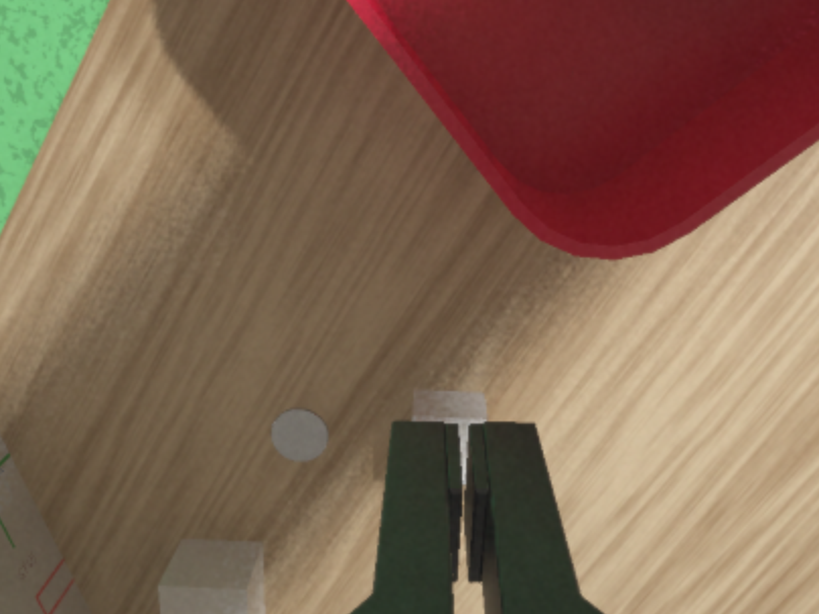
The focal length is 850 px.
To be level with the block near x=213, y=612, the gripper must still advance 9.0cm.
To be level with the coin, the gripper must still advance 13.4cm.
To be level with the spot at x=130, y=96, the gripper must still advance 17.0cm.
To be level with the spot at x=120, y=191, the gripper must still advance 16.1cm.
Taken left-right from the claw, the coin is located 5.1cm to the left.
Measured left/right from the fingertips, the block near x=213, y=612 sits 8.1cm to the left.
